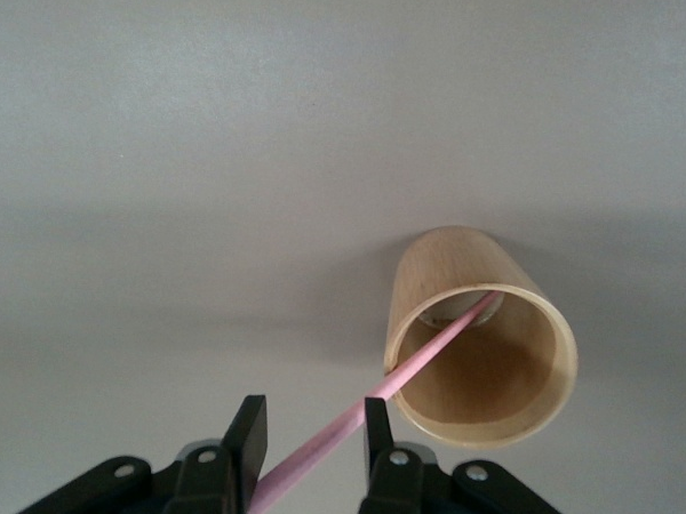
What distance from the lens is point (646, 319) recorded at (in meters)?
0.298

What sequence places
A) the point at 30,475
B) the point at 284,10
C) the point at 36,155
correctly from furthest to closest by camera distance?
the point at 30,475, the point at 36,155, the point at 284,10

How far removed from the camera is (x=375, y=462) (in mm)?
119

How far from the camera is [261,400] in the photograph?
0.153 meters

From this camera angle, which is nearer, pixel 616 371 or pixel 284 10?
pixel 284 10

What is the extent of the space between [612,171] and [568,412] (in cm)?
17.6

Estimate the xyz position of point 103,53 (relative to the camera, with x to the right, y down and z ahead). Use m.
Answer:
(-0.165, -0.140, 0.304)

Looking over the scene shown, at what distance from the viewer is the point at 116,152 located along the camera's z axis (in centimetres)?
32.1

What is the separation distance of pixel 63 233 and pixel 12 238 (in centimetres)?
4.7

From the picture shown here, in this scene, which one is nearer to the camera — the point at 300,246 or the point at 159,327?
the point at 300,246

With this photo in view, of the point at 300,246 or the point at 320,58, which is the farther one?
the point at 300,246

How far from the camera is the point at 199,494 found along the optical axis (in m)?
0.101

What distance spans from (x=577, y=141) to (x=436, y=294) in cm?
16.6

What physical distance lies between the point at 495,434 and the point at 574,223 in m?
0.159

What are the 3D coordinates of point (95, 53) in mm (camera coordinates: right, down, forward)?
(-171, -141, 305)

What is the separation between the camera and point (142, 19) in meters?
0.295

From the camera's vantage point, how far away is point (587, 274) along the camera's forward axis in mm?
296

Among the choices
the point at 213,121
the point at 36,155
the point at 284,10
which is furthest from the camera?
the point at 36,155

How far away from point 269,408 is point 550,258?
0.794 feet

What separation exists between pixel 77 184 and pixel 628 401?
0.436 meters

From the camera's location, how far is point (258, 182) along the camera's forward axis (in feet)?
1.022

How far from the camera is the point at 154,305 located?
34.8 cm

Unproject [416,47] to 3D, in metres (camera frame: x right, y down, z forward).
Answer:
(0.046, -0.131, 0.276)
